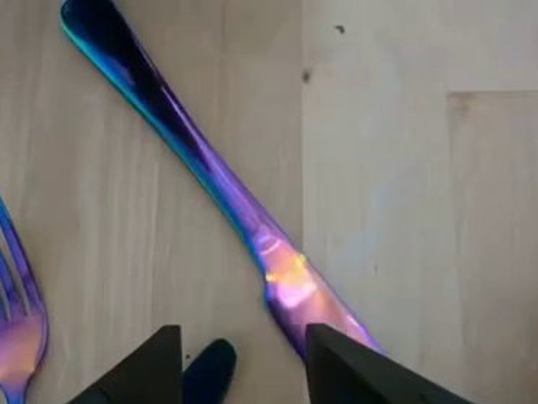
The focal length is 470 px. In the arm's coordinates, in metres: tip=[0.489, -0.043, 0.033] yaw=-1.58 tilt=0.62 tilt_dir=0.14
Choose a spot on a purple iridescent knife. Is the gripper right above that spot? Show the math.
Purple iridescent knife: pixel (304, 303)
Going straight down, the gripper lands at: (246, 352)
Error right in the picture ≈ 0.018 m
Error up in the picture ≈ 0.015 m
Picture right, in the arm's axes = (cos(yaw), sin(yaw)) = (cos(-1.58), sin(-1.58)) = (-0.009, -1.000)
Picture up, in the arm's axes = (-sin(yaw), cos(yaw)) = (1.000, -0.009)
Move = error right · picture right + error up · picture up = 0.018 · (-0.009, -1.000) + 0.015 · (1.000, -0.009) = (0.015, -0.018) m
New position = tip + move = (0.489, -0.043) + (0.015, -0.018) = (0.504, -0.061) m
Length of the move = √(0.015² + (-0.018)²) = 0.023 m
Lined up (within 0.02 m)? 0.023 ≥ 0.02, so no
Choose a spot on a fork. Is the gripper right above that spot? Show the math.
Fork: pixel (9, 319)
Going straight down, the gripper lands at: (246, 352)
Error right in the picture ≈ -0.074 m
Error up in the picture ≈ 0.011 m
Picture right, in the arm's axes = (cos(yaw), sin(yaw)) = (cos(-1.58), sin(-1.58)) = (-0.009, -1.000)
Picture up, in the arm's axes = (-sin(yaw), cos(yaw)) = (1.000, -0.009)
Move = error right · picture right + error up · picture up = -0.074 · (-0.009, -1.000) + 0.011 · (1.000, -0.009) = (0.012, 0.074) m
New position = tip + move = (0.489, -0.043) + (0.012, 0.074) = (0.501, 0.031) m
Length of the move = √(0.012² + 0.074²) = 0.075 m
Lined up (within 0.02 m)? 0.075 ≥ 0.02, so no
